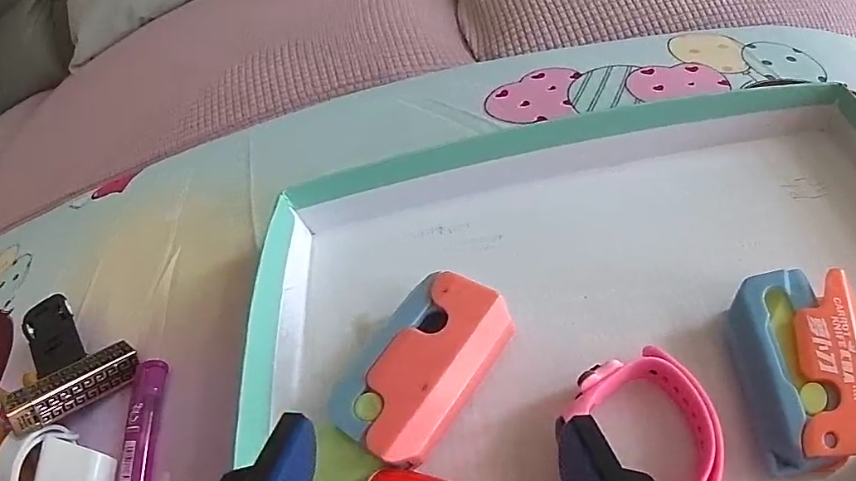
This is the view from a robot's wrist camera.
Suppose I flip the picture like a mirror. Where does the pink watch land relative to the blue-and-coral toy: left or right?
Left.
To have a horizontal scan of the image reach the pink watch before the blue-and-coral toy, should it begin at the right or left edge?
Right.
